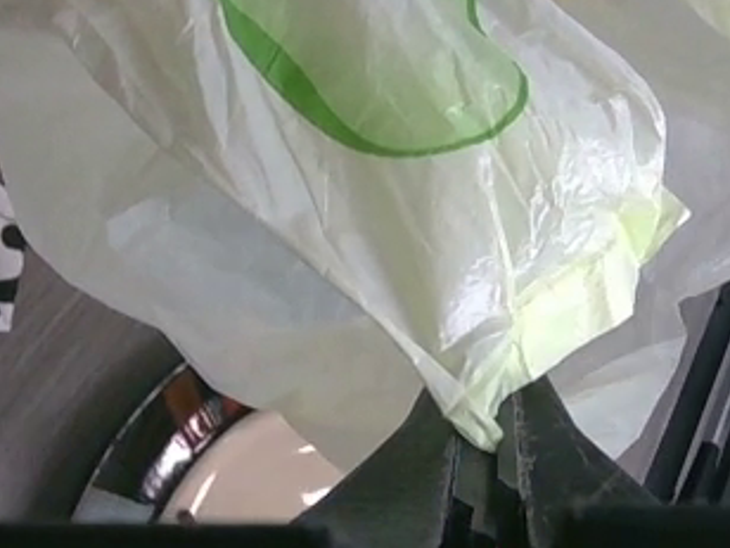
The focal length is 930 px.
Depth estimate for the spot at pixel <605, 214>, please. ~0.130 meters
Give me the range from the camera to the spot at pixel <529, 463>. ~0.099 meters
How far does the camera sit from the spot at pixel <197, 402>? ~0.319 meters
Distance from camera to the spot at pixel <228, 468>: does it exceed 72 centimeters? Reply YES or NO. NO
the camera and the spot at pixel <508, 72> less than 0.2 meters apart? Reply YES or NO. YES
